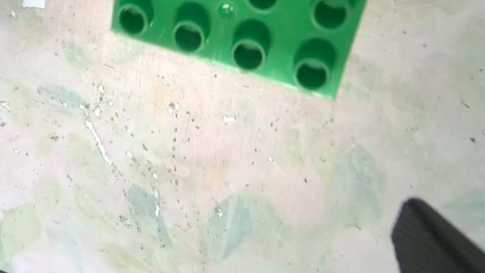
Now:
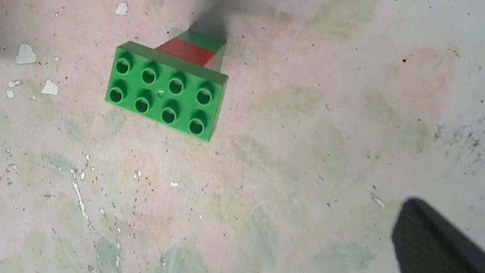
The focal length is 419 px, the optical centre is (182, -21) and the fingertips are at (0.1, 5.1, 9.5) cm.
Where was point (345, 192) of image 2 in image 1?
out of view
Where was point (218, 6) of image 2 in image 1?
out of view
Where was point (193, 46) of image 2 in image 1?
out of view
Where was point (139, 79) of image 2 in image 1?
out of view
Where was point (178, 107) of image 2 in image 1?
[269, 35]
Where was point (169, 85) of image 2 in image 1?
out of view
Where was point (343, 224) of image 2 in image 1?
out of view
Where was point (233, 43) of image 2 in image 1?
out of view
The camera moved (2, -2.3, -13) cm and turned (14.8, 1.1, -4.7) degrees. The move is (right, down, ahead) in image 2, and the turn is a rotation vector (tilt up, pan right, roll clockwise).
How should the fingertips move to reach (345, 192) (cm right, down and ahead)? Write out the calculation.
Same point in image 1: out of view, so can't triangulate
Depth ≈ 30.0 cm
Right of the camera ≈ 11.6 cm
Down from the camera ≈ 14.2 cm
Offset = (right, down, depth) − fingertips = (11.6, 14.2, 30.0) − (0.1, 5.1, 9.5) = (11.5, 9.1, 20.5) cm
Between the fingers? no
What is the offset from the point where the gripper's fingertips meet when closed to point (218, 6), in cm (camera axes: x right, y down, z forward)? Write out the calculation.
Same point in image 1: out of view, so can't triangulate
Depth ≈ 32.2 cm
Right of the camera ≈ 2.8 cm
Down from the camera ≈ 1.9 cm
Offset = (right, down, depth) − fingertips = (2.8, 1.9, 32.2) − (0.1, 5.1, 9.5) = (2.7, -3.2, 22.7) cm
Between the fingers? no
